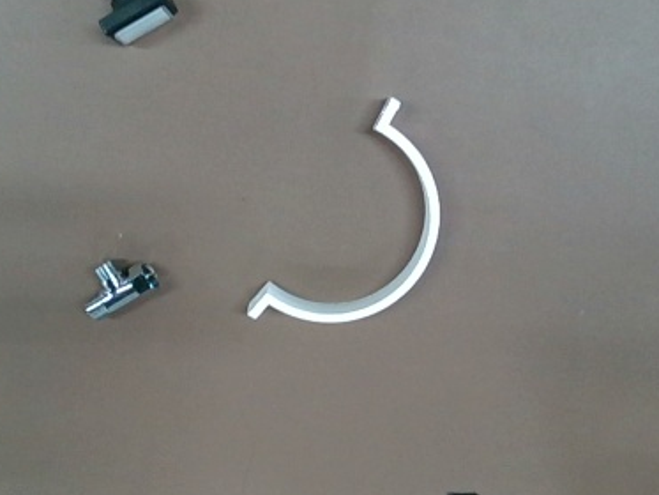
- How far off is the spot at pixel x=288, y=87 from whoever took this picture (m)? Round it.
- The camera is 0.51 m from the spot at pixel x=288, y=87.
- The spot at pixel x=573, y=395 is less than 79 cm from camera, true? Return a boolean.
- true
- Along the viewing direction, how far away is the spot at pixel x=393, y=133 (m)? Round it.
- The depth is 0.50 m.
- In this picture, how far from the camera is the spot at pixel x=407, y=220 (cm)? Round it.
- Around 53 cm.
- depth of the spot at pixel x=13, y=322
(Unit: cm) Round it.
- Close to 53 cm.
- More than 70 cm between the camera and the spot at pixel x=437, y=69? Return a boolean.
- false
